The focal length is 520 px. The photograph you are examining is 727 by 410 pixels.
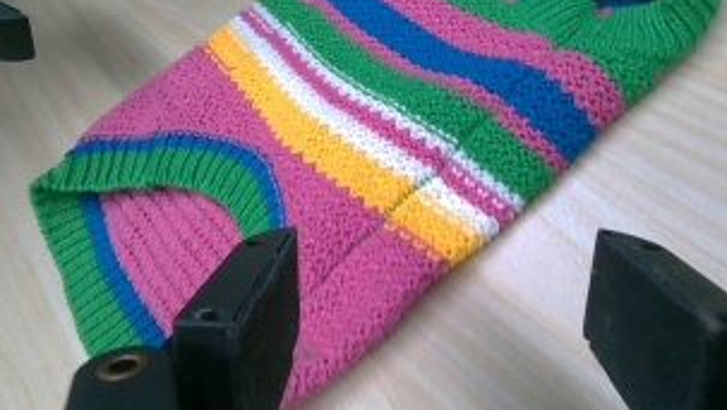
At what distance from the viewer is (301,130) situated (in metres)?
0.19

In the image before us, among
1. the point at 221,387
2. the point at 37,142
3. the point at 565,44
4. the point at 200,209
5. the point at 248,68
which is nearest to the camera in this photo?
the point at 221,387

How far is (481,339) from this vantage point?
0.14 metres

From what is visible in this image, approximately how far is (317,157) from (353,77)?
36 millimetres

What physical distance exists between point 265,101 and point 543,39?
0.11m

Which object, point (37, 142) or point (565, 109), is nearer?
point (565, 109)

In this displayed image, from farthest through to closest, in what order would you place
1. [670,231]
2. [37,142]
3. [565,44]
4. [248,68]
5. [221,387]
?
[37,142] → [248,68] → [565,44] → [670,231] → [221,387]

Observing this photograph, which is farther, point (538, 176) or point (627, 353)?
point (538, 176)

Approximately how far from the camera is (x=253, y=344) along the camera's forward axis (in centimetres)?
7.3

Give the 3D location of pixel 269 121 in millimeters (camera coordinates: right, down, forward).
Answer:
(-36, -32, 205)

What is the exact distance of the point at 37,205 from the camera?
0.22 metres

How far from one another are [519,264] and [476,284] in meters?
0.01

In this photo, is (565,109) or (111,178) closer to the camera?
(565,109)

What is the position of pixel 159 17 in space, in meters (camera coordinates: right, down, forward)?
(-0.105, -0.096, 0.278)

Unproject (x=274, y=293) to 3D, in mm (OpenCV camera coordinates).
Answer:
(-14, 14, 84)

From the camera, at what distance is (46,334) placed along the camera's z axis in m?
0.20

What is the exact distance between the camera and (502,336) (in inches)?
5.62

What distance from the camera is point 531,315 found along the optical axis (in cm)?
14.3

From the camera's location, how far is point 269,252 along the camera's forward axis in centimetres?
9.0

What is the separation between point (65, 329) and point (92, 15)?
0.19m

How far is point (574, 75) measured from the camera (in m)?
0.16

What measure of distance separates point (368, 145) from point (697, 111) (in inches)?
4.05

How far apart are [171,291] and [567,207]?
0.14 meters
